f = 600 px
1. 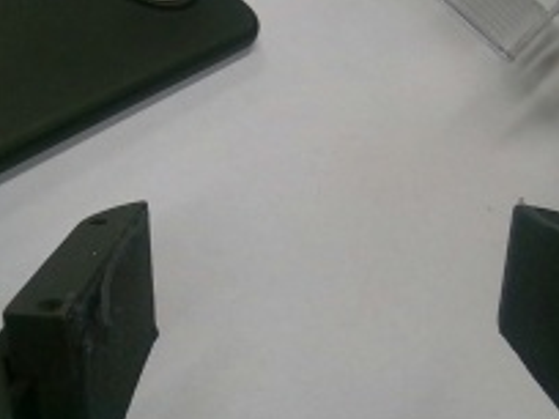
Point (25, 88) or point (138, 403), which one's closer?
point (138, 403)
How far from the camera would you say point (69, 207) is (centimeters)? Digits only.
18.1
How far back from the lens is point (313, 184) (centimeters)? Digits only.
23.1
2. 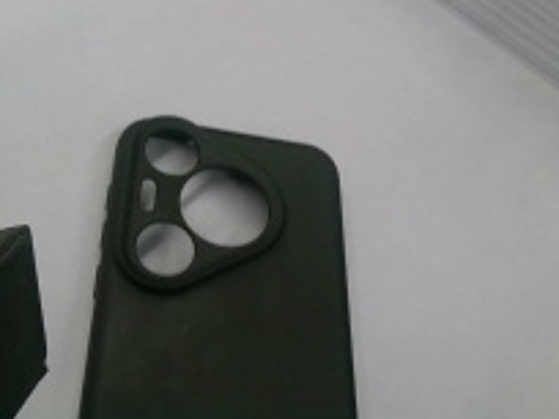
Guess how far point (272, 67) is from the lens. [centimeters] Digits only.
24.4
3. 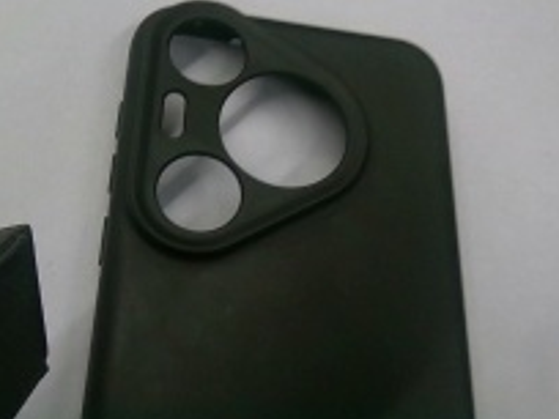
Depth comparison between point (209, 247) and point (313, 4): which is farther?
point (313, 4)
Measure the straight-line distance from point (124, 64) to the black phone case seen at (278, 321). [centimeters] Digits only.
7.5
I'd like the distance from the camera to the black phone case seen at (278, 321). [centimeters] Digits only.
11.9
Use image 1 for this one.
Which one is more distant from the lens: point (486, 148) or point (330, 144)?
point (486, 148)
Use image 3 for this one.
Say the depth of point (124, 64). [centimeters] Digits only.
14.7
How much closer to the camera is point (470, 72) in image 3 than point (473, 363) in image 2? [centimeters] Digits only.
3.3
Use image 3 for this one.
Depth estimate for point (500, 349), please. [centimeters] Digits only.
13.7
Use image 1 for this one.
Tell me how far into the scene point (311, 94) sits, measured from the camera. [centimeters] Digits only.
26.1
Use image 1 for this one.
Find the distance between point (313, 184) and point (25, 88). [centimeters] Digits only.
10.6
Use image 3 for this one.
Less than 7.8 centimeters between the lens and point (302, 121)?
No.
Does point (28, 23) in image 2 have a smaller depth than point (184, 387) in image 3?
No.
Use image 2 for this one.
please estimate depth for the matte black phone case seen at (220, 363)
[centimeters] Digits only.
16.6
